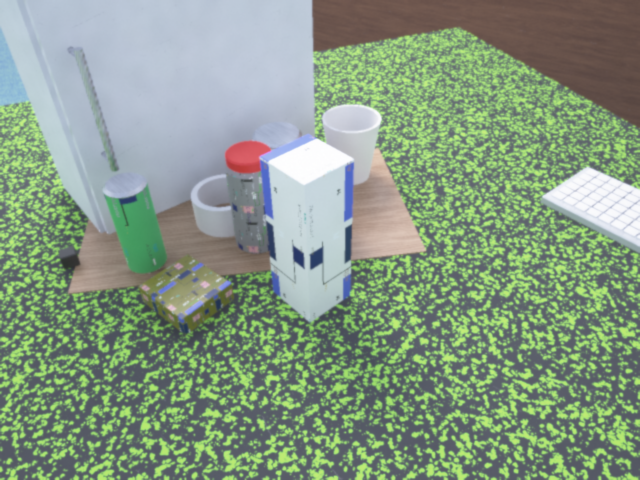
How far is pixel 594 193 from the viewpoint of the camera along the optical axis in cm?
83.1

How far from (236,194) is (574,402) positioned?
1.505 ft

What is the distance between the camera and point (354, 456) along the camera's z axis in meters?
0.531

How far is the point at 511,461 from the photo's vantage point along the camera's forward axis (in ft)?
1.720

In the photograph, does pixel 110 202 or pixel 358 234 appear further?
pixel 358 234

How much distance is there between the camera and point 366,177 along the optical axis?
88.9cm

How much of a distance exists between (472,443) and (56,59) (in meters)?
0.626

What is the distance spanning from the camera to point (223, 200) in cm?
84.8

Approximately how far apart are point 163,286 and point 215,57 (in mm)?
331

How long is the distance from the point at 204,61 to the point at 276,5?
0.449 ft

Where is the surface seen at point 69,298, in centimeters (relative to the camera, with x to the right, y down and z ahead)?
(-32.6, 7.6, 70.1)

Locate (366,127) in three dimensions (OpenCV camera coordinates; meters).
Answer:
(0.076, -0.184, 0.882)

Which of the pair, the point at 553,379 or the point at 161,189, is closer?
the point at 553,379

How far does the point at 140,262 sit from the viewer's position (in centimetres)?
71.2

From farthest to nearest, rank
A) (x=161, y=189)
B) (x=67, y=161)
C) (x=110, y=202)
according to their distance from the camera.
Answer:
(x=161, y=189) > (x=67, y=161) > (x=110, y=202)

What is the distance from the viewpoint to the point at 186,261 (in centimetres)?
70.5

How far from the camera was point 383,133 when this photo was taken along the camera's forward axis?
1.017m
